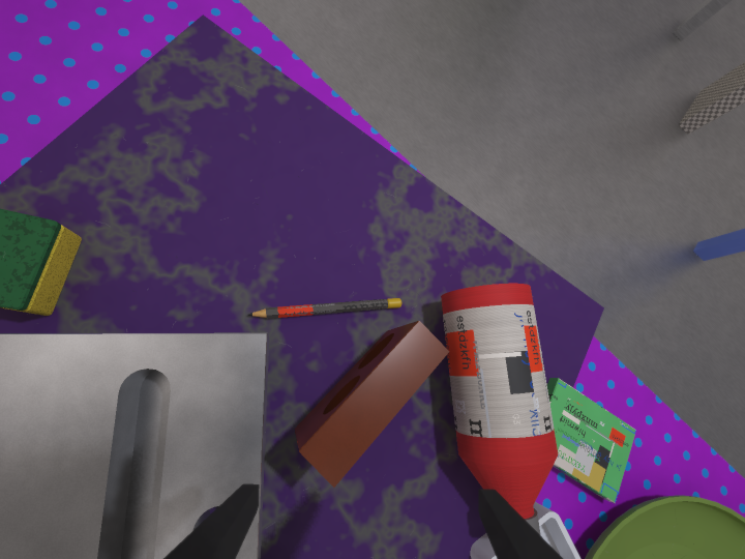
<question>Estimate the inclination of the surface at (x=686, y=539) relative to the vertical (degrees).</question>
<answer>76 degrees.</answer>
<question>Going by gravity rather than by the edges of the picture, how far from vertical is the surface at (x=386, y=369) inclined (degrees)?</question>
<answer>90 degrees.</answer>
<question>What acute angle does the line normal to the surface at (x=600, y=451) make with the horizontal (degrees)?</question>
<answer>90 degrees.</answer>
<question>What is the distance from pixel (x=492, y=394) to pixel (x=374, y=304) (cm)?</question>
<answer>10.8 centimetres.</answer>
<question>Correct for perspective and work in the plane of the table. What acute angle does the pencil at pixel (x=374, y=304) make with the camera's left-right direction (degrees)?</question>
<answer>7 degrees.</answer>
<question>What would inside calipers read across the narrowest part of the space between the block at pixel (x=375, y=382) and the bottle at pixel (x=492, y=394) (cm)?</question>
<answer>1.9 centimetres.</answer>
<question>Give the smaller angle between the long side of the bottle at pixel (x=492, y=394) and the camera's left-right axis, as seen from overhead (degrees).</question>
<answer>86 degrees.</answer>
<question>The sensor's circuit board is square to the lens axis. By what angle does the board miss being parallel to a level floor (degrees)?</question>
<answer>19 degrees.</answer>
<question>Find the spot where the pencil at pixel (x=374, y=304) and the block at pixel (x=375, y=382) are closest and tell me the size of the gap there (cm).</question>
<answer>1.7 centimetres.</answer>
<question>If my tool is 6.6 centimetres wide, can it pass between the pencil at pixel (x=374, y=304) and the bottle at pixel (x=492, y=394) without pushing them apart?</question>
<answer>No.</answer>
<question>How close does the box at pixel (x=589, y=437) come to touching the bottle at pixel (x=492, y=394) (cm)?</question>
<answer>1.2 centimetres.</answer>
